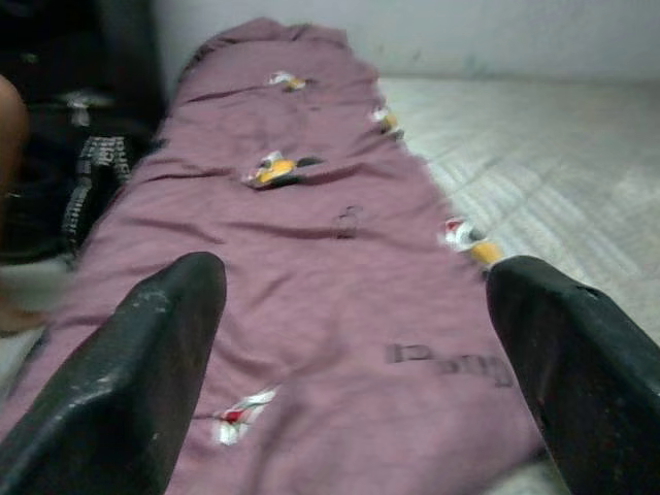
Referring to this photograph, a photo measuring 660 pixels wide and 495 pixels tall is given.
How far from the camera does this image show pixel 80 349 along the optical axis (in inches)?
2.45

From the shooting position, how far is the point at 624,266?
51.6 cm

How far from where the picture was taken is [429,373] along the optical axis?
0.294 m

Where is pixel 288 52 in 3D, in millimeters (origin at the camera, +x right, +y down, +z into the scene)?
(-119, -522, 1120)

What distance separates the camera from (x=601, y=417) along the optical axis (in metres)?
0.063

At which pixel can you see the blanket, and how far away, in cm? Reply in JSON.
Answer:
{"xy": [309, 268], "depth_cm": 44.5}

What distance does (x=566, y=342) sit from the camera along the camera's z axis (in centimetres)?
7.1

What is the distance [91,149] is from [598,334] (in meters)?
1.084

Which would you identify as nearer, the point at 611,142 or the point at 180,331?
the point at 180,331

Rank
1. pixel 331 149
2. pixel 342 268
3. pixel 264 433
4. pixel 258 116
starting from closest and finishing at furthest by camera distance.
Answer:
pixel 264 433 → pixel 342 268 → pixel 331 149 → pixel 258 116

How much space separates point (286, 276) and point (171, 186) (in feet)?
0.931

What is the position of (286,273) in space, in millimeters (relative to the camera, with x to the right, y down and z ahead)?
(-48, 28, 435)

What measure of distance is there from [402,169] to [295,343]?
390 mm

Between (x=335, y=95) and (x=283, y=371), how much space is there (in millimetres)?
808

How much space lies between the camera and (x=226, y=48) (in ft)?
3.647

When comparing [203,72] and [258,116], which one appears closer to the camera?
[258,116]

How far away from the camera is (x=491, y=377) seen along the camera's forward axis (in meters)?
0.303

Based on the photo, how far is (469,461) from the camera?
0.847 ft
